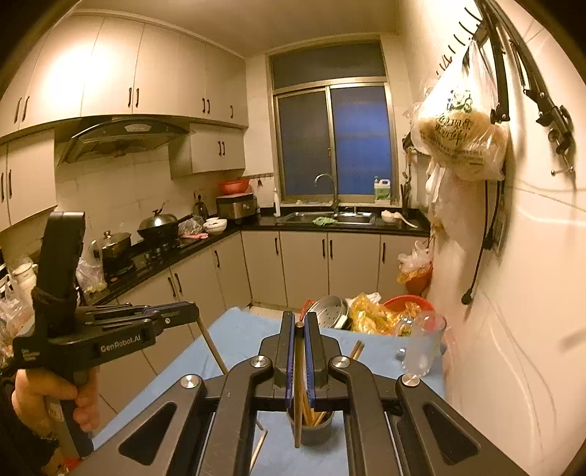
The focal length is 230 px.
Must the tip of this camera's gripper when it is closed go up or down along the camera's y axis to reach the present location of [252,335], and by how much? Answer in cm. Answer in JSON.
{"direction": "down", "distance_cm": 19.3}

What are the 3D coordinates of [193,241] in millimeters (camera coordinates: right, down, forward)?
(-713, -121, 1437)

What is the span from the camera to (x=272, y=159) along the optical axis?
6.599 ft

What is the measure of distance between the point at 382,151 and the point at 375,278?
1.114 metres

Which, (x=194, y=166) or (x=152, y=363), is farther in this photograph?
(x=194, y=166)

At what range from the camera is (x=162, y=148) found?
1.450 m

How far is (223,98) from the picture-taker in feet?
4.987

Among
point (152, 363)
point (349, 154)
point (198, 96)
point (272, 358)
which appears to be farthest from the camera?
point (349, 154)

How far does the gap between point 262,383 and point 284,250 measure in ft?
5.335

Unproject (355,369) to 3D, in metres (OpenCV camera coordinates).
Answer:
(0.022, 0.042, 0.075)

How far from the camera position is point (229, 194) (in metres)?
1.990

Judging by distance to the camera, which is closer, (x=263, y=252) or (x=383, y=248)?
(x=383, y=248)

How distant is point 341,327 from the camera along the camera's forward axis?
0.832m

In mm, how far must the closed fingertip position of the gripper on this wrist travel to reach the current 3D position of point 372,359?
483

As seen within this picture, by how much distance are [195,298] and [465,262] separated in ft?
4.813

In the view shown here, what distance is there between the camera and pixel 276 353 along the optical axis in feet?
0.293

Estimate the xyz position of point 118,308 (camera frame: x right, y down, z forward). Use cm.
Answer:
(-17.3, 4.8, 16.4)

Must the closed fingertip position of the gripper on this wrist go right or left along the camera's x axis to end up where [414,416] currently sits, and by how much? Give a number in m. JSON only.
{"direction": "right", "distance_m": 0.034}

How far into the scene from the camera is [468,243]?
0.496m

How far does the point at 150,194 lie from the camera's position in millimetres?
1443

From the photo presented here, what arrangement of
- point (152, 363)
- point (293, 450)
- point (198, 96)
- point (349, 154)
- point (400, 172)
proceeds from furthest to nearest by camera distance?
point (349, 154) → point (400, 172) → point (198, 96) → point (152, 363) → point (293, 450)

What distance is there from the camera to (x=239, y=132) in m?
1.945

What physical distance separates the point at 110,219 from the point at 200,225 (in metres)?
0.706

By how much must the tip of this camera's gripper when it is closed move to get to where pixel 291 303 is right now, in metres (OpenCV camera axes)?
(-0.046, 0.345, 1.754)

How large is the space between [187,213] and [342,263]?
4.641 ft

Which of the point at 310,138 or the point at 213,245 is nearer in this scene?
the point at 213,245

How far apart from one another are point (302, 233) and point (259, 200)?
2.834 ft
